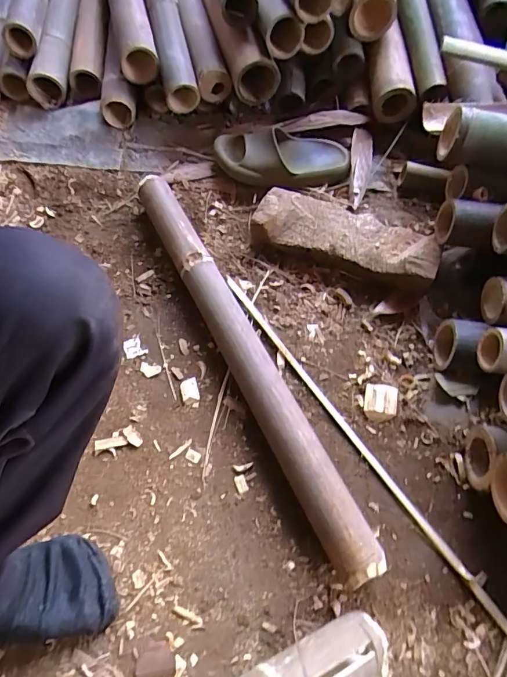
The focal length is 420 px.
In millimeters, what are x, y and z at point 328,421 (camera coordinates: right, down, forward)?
(101, 112, 574)

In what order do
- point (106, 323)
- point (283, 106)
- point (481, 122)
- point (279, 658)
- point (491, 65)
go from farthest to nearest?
point (283, 106), point (491, 65), point (481, 122), point (279, 658), point (106, 323)

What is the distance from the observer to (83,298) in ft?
0.799

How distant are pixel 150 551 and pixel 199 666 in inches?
4.89

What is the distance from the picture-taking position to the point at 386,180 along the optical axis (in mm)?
790

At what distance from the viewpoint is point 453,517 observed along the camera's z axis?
52.3cm

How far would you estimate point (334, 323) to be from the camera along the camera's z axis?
2.126 ft

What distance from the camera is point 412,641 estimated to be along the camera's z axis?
0.458m

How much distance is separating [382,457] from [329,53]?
29.16 inches

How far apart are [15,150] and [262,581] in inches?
31.79

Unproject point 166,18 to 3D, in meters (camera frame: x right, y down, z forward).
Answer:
(-0.154, -0.565, 0.748)

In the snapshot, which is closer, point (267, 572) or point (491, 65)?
point (267, 572)

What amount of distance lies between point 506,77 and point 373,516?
0.799 metres

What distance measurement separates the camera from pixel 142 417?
572 millimetres

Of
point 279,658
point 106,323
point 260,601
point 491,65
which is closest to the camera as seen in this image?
point 106,323

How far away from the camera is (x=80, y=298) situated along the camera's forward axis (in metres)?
0.241

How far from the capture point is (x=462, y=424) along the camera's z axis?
1.825 ft

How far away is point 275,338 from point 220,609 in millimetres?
347

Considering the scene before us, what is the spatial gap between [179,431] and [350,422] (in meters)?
0.230

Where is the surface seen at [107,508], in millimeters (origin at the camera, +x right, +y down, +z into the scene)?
(-177, 206, 515)

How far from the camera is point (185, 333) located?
24.88 inches

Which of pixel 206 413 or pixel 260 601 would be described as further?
pixel 206 413

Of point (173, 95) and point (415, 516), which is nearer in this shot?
point (415, 516)
